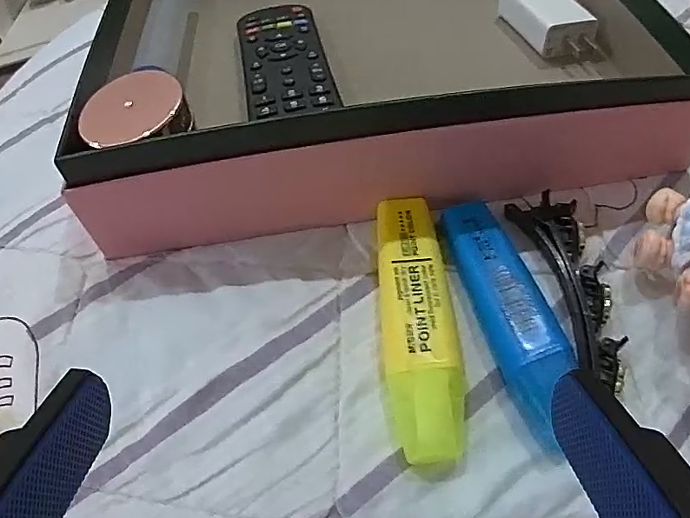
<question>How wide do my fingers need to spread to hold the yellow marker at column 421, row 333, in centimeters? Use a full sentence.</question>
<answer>The real-world width of the yellow marker at column 421, row 333 is close to 2.8 centimeters.</answer>
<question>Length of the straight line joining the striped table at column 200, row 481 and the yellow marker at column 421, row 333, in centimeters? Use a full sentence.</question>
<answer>A straight line from the striped table at column 200, row 481 to the yellow marker at column 421, row 333 would be 8.8 centimeters long.</answer>
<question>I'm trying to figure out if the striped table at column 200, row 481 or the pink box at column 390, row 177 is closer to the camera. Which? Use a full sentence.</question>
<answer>When the striped table at column 200, row 481 and the pink box at column 390, row 177 are compared by distance to the camera, the closer is the striped table.</answer>
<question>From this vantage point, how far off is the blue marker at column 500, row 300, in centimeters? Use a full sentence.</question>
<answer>Relative to the camera, the blue marker at column 500, row 300 sits at a depth of 17.9 centimeters.</answer>
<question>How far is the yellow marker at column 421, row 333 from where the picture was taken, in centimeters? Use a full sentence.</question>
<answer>The distance between the lens and the yellow marker at column 421, row 333 is 17.3 centimeters.</answer>
